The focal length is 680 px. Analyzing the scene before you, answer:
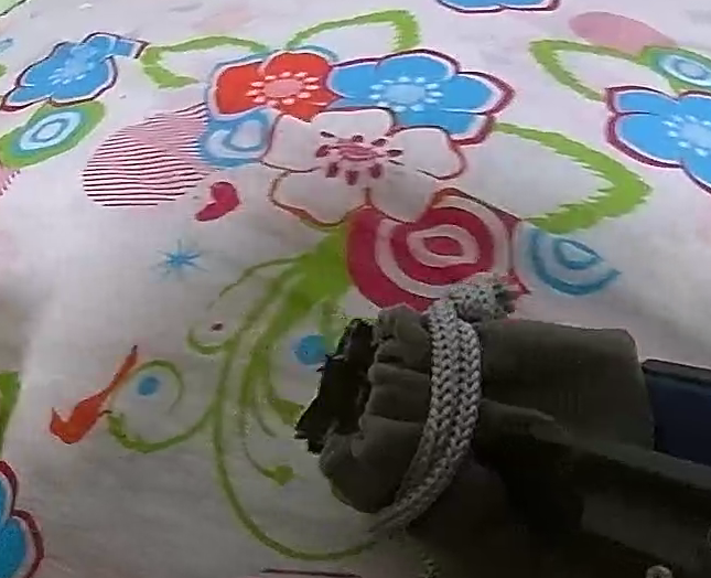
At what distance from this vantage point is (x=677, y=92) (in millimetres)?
261

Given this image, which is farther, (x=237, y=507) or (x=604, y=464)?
(x=237, y=507)

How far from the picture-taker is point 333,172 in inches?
8.61

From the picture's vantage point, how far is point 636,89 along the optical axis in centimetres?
25.9

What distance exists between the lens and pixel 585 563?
0.080 m

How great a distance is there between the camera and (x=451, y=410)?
10.2 cm

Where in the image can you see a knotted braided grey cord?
(452, 399)

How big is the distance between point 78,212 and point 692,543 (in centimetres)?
20.9

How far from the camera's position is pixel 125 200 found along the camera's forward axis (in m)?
0.219

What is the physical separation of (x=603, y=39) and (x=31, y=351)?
0.275 metres

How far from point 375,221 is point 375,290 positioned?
1.12 inches

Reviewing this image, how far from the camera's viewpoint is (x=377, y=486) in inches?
4.15

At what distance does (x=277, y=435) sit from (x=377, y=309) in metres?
0.043

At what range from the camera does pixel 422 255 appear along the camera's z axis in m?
0.186

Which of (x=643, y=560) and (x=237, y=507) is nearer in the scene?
(x=643, y=560)

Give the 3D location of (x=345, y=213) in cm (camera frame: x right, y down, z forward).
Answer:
(-0.3, -2.3, 20.3)

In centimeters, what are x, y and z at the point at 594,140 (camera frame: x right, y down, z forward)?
(8.3, -5.5, 22.9)

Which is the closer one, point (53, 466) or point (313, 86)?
point (53, 466)
